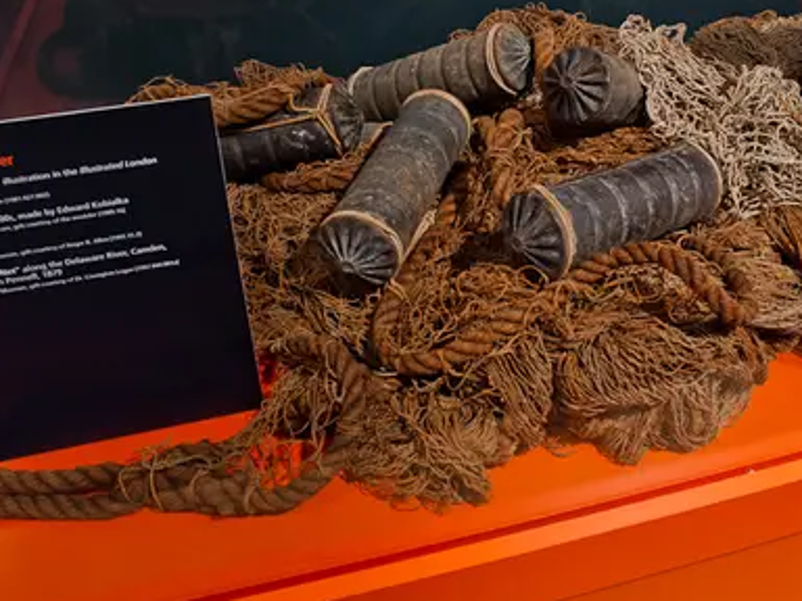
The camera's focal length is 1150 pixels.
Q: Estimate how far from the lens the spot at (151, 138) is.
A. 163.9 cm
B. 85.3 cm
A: B
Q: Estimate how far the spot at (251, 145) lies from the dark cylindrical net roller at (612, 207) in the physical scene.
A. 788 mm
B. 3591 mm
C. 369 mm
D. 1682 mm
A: C
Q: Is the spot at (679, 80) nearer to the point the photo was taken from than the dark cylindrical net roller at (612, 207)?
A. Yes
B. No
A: B
